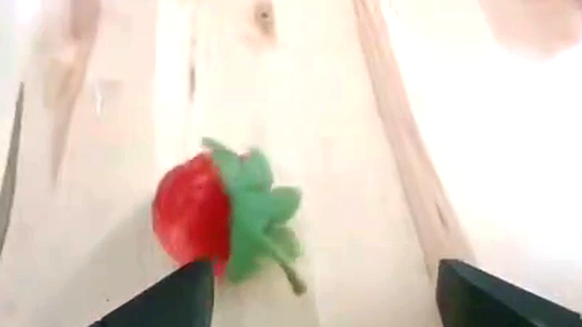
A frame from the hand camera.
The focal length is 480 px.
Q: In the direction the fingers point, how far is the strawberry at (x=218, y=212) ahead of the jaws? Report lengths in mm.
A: 24 mm.
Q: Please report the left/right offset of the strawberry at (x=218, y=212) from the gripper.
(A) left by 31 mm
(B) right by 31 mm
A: A
